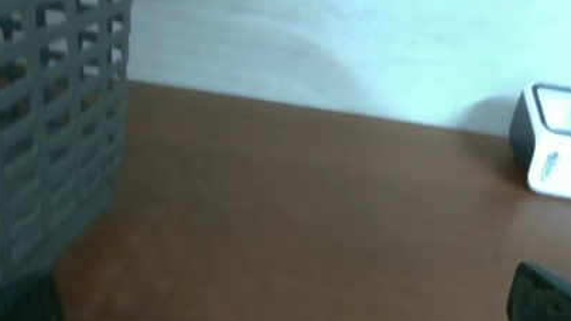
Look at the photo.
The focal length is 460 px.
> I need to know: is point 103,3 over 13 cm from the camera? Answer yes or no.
Yes.
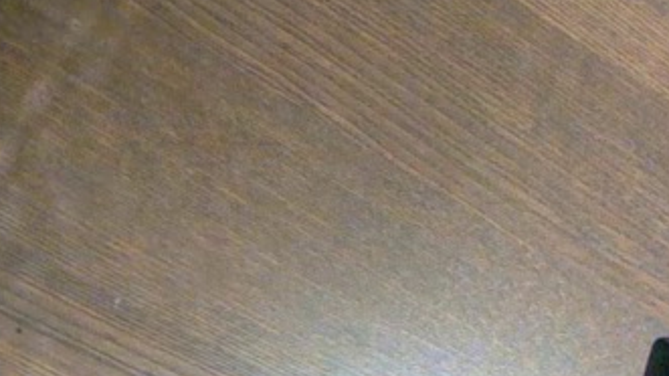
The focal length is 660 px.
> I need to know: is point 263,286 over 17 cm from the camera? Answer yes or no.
Yes.
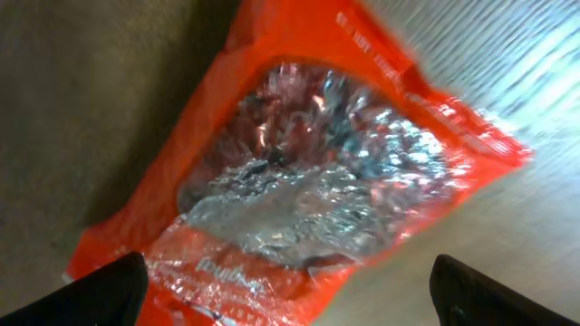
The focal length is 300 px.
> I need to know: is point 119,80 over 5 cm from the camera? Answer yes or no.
Yes.
